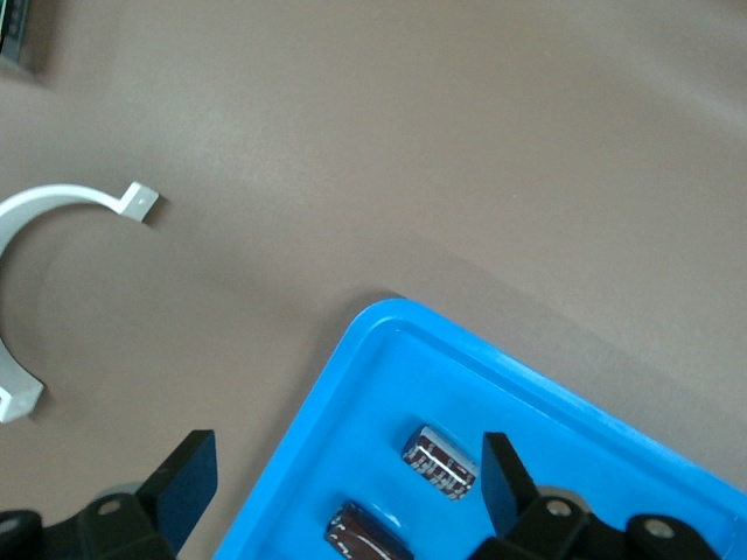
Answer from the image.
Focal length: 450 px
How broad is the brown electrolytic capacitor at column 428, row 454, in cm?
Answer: The span of the brown electrolytic capacitor at column 428, row 454 from edge to edge is 2.8 cm.
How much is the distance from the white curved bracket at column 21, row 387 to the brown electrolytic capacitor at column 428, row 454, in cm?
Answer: Measured in 3D, the distance from the white curved bracket at column 21, row 387 to the brown electrolytic capacitor at column 428, row 454 is 30.2 cm.
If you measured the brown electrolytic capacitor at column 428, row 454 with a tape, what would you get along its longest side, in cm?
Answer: In the real world, the longest dimension of the brown electrolytic capacitor at column 428, row 454 is about 4.9 cm.
